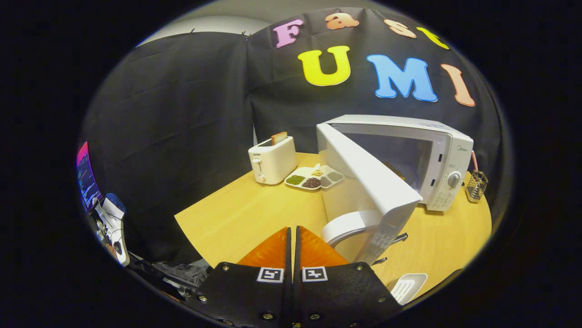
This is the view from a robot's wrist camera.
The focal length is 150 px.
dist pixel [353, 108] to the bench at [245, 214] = 740 mm
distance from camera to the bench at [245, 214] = 427 mm
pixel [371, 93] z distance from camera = 584 mm
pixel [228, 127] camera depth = 880 mm
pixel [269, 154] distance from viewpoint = 518 mm
